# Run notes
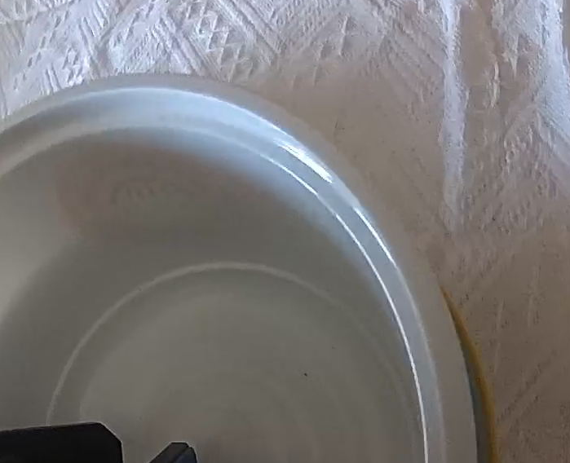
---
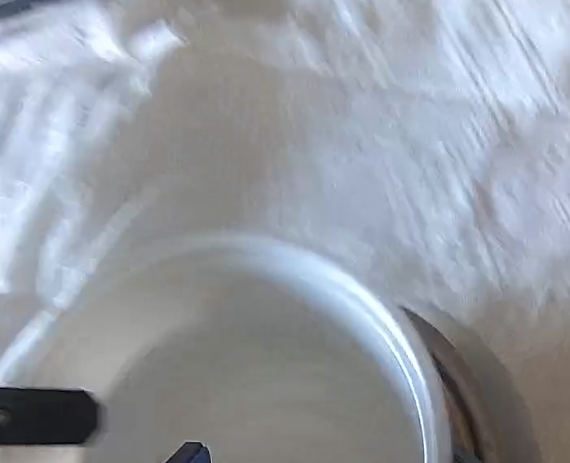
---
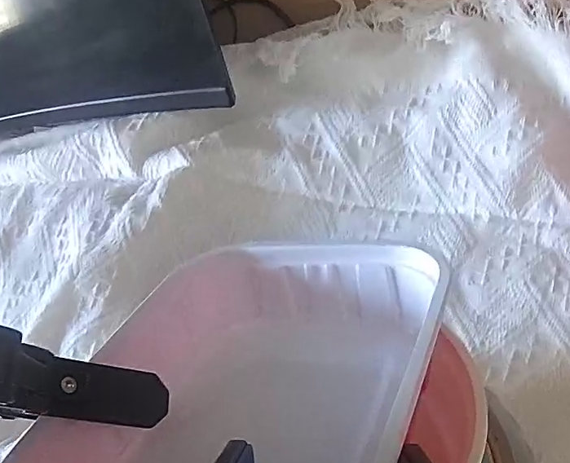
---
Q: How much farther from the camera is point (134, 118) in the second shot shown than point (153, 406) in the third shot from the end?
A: 24.8 cm
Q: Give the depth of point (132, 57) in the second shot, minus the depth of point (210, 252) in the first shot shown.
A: 28.4 cm
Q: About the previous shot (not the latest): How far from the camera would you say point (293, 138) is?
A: 38.0 cm
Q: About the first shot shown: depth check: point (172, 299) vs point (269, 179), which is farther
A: point (172, 299)
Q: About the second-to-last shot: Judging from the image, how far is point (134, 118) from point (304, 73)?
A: 11.4 cm
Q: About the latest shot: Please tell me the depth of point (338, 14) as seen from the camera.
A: 49.6 cm
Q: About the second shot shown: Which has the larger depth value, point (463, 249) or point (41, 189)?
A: point (41, 189)
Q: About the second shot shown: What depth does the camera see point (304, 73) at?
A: 38.5 cm
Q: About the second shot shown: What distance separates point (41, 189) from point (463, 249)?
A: 28.4 cm
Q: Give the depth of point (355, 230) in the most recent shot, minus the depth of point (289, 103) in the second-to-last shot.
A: 5.9 cm
